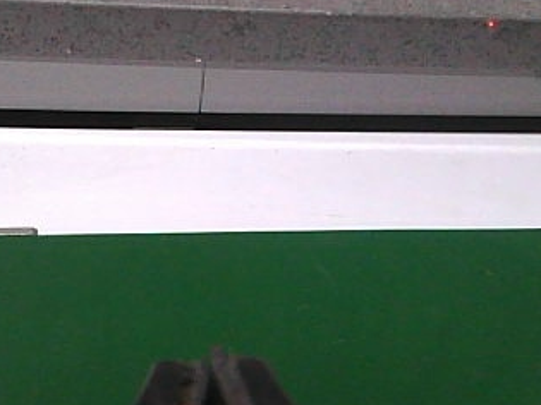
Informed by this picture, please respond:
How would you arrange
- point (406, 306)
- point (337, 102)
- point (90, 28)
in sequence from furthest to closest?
point (337, 102) > point (90, 28) > point (406, 306)

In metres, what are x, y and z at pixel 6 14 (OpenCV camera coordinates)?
(-0.161, -0.115, 0.509)

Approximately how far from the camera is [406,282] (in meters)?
0.406

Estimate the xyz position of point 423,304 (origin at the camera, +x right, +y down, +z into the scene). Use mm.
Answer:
(70, 47, 395)

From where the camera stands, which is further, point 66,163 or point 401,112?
point 401,112

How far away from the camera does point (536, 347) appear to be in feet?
1.263

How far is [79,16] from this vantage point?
0.517 metres

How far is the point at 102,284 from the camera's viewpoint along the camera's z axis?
0.378 m

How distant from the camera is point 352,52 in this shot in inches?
22.24

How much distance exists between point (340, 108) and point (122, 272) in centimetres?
26.9

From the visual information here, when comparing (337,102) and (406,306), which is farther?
(337,102)

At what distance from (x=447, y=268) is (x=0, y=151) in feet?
0.976

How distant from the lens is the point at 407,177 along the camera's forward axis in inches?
22.97

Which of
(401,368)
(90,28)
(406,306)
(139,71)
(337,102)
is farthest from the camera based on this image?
(337,102)

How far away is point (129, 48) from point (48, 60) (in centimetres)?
5.3

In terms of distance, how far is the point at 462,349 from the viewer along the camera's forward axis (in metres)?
0.377

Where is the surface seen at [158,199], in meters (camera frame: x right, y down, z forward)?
(-0.070, -0.002, 0.529)

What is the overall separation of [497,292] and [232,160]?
221 mm

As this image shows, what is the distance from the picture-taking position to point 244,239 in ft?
1.353

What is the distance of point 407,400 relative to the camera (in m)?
0.352

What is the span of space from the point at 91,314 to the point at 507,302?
192 millimetres

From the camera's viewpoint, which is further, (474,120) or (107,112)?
(474,120)

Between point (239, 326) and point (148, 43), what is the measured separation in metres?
0.237
